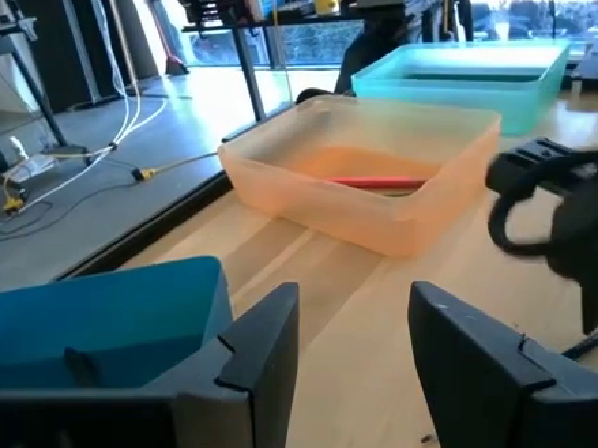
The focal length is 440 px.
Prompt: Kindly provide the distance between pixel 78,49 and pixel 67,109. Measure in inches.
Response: 24.5 inches

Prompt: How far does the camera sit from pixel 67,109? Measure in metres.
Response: 4.696 metres

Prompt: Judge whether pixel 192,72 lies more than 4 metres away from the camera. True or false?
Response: True

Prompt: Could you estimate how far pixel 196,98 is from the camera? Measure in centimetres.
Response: 443.4 centimetres

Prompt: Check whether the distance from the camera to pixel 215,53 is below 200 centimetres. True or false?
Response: False

